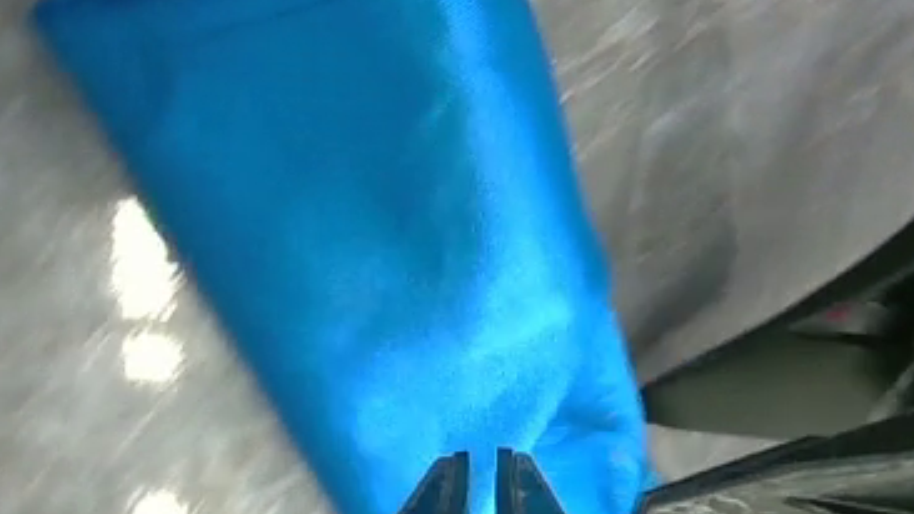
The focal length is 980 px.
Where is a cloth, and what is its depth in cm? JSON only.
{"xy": [308, 58], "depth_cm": 14.4}
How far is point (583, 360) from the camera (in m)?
0.209
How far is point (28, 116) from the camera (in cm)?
15.4
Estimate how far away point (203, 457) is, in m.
0.206
